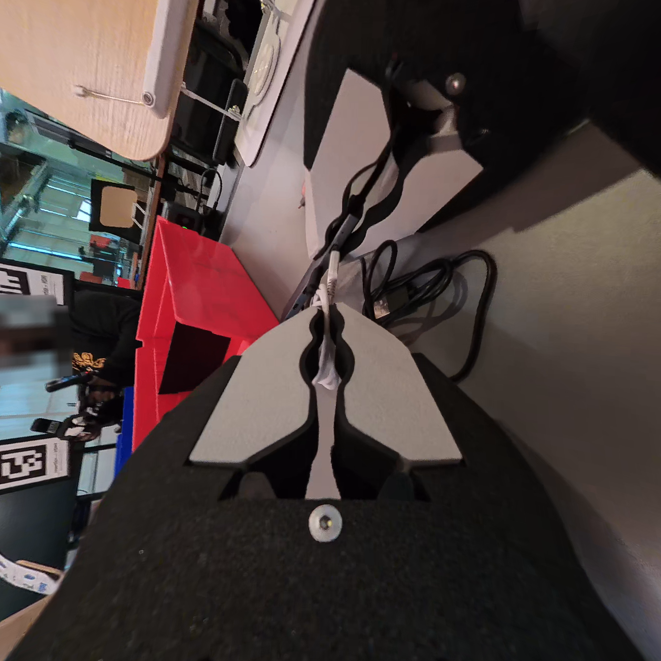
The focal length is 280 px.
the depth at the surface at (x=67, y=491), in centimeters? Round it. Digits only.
277

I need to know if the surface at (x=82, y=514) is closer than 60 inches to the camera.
Nope.

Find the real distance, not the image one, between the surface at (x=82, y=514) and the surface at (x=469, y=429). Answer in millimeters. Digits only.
4027

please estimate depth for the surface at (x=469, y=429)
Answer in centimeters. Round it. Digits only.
7

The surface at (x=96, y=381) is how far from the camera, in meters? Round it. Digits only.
1.00

